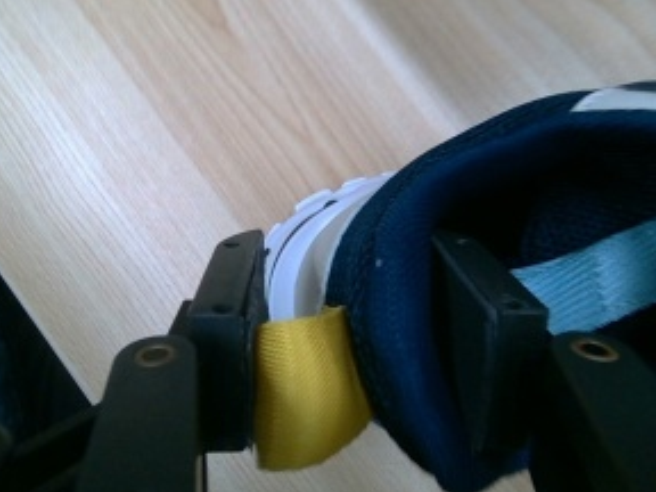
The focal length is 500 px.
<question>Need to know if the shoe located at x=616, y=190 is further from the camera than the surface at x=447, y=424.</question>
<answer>Yes</answer>
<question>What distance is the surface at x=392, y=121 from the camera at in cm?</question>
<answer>17.9</answer>
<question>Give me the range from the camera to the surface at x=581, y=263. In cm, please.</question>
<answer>9.9</answer>
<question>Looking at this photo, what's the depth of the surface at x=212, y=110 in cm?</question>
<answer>17.9</answer>
